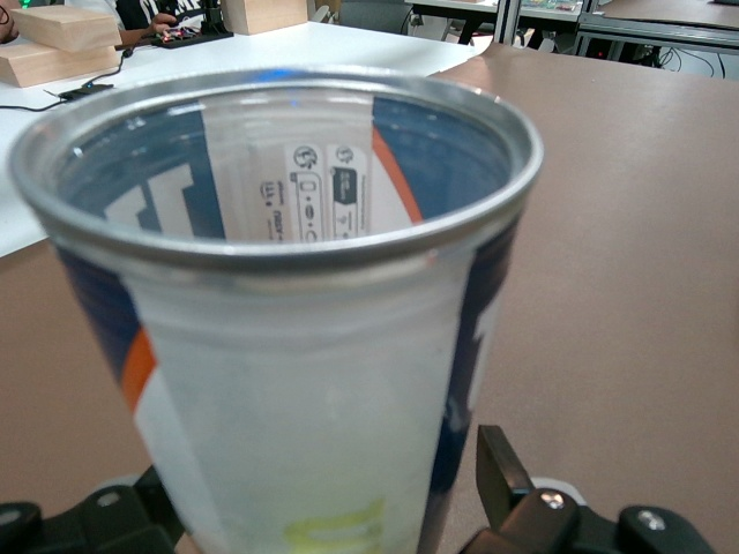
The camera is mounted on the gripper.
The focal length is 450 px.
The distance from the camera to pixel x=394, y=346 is 0.084 meters.
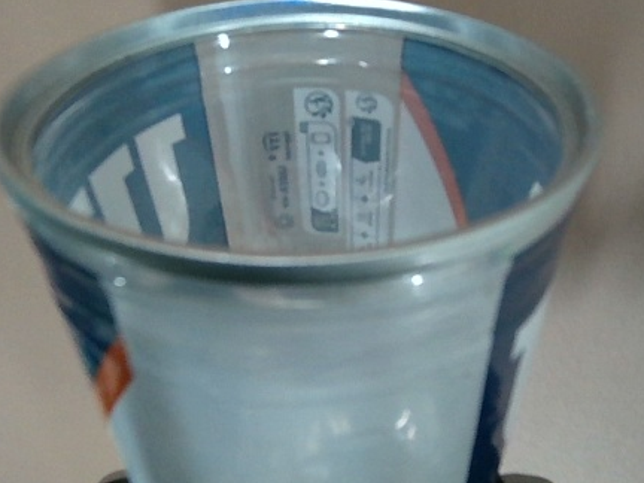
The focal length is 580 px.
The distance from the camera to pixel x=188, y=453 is 0.085 meters.
